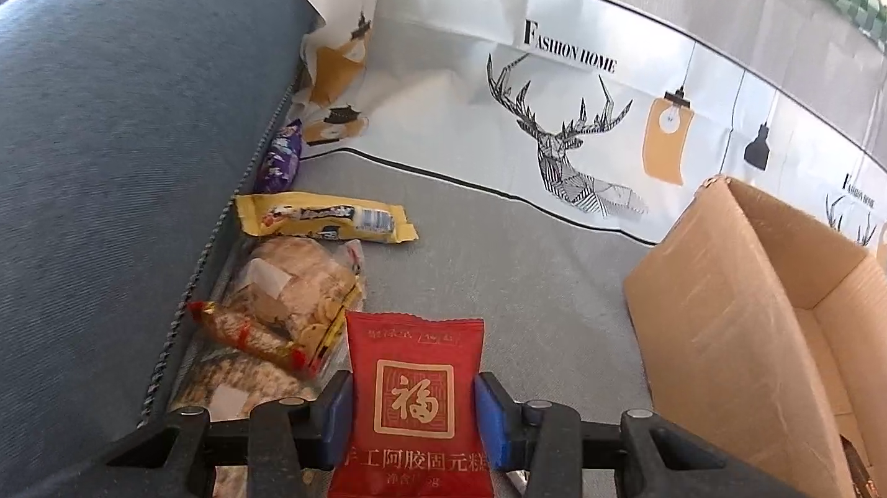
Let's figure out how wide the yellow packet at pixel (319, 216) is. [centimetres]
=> 2.9 centimetres.
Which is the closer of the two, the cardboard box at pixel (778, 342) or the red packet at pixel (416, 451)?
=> The red packet.
